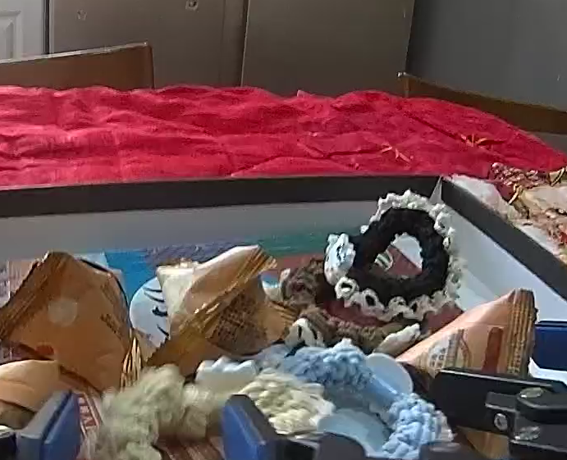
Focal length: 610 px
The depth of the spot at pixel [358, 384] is 21.0 cm.
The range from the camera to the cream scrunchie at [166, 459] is 16.9 cm.
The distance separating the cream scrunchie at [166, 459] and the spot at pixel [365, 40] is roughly 148.6 cm.
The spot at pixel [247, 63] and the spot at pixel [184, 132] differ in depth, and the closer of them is the spot at pixel [184, 132].
